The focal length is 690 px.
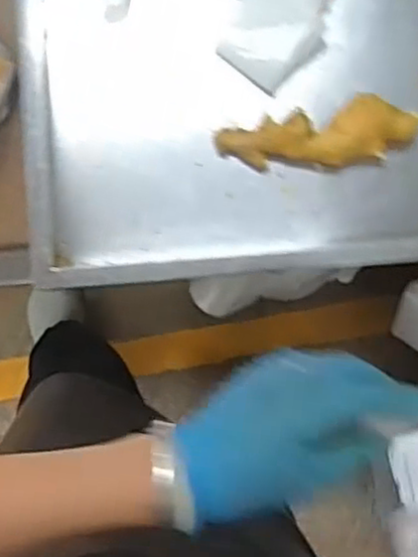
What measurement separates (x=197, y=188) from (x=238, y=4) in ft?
0.60

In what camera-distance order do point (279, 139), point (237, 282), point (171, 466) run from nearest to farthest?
point (171, 466) → point (279, 139) → point (237, 282)

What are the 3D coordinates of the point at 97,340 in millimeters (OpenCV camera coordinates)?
(-209, 114, 1357)

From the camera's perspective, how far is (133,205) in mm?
639

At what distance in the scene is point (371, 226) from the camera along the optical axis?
2.083 ft

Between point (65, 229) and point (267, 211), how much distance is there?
18.3 centimetres

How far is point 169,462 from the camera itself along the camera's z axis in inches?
15.54

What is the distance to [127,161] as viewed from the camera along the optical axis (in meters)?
0.64

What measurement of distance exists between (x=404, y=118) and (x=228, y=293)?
11.01 inches

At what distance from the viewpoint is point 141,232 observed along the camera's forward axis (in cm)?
63.6

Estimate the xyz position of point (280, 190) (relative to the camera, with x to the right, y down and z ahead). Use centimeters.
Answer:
(6.7, -8.3, 63.5)

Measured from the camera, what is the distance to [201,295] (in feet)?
2.57

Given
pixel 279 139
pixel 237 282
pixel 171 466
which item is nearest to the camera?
pixel 171 466

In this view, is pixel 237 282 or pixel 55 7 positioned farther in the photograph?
pixel 237 282

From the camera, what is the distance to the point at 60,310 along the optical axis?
133.2cm

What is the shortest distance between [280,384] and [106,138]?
328 millimetres

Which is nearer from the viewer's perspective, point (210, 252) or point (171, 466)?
point (171, 466)

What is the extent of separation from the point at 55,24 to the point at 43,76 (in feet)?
0.17

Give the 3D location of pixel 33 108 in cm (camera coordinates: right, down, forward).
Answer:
(-16.1, -15.7, 64.1)

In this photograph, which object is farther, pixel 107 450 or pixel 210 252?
pixel 210 252

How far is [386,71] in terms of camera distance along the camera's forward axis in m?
0.62

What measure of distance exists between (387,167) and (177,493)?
0.37 metres

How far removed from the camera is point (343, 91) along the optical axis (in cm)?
61.8
